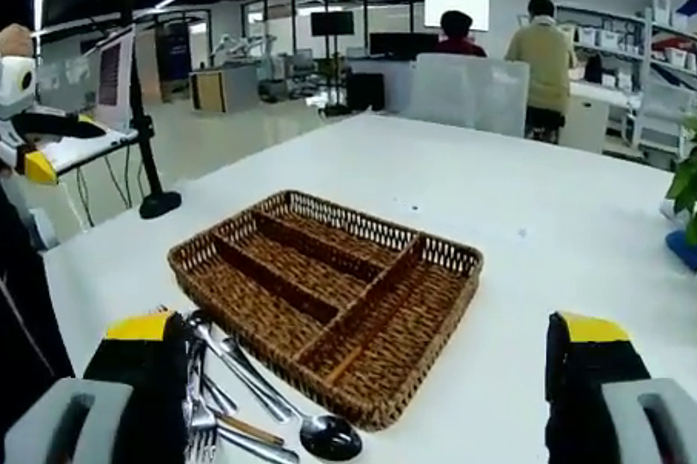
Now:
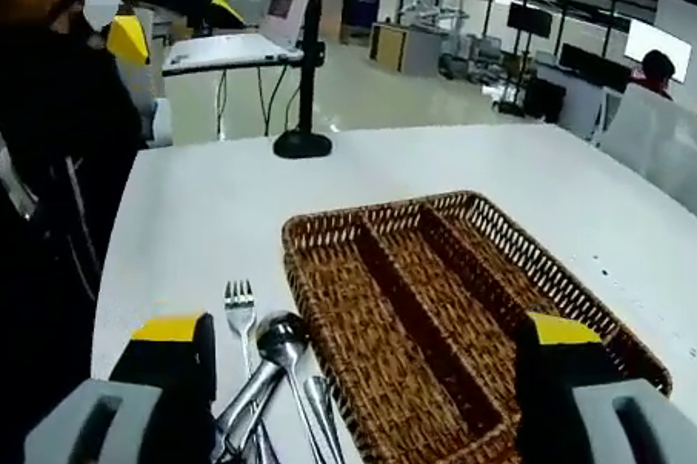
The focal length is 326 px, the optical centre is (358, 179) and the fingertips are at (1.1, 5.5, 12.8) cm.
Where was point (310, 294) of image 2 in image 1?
[203, 291]
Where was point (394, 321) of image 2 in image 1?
[260, 289]
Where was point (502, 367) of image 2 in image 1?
[343, 291]
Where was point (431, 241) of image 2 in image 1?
[270, 235]
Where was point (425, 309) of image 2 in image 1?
[278, 275]
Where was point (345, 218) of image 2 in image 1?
[204, 239]
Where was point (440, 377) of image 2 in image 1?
[300, 308]
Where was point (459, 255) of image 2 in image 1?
[291, 236]
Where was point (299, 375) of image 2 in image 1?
[214, 341]
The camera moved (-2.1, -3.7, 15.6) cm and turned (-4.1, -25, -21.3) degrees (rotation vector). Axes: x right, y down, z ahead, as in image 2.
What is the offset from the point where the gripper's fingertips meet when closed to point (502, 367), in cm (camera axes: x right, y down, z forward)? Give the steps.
In image 1: (343, 291)
Lens distortion: too large to triangulate
Depth by eye ~ 23.0 cm
Right of the camera ~ 12.6 cm
Down from the camera ~ 16.6 cm
From the fingertips = (right, down, depth) - fingertips = (12.6, 16.6, 23.0) - (1.1, 5.5, 12.8) = (11.5, 11.1, 10.2) cm
Between the fingers? no
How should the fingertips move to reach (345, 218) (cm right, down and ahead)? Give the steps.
In image 1: (204, 239)
Lens distortion: large, but it has little effect on this depth
Corrected for the turn = (204, 239) rotated by (4.1, 25, 21.3) degrees = (348, 182)
Parallax in y = 182 - 218 = -36 px
Pixels from centre = 182 - 179 = 3 px
Depth = (focal length * move down - pixels from centre * move ahead) / parallax = (326 * (-3.7) - 3 * 15.6) / (-36) = (-1206.2 - 46.8) / (-36) = -1253 / (-36) = 34.8 cm
Right of the camera = (x - centre x) * depth / focal length = (345 - 358) * 34.8 / 326 = -1.4 cm
Down from the camera = (y - centre y) * depth / focal length = (218 - 179) * 34.8 / 326 = 4.2 cm
From the fingertips = (right, down, depth) - fingertips = (-1.4, 4.2, 34.8) - (1.1, 5.5, 12.8) = (-2.5, -1.3, 22.0) cm
Between the fingers? no
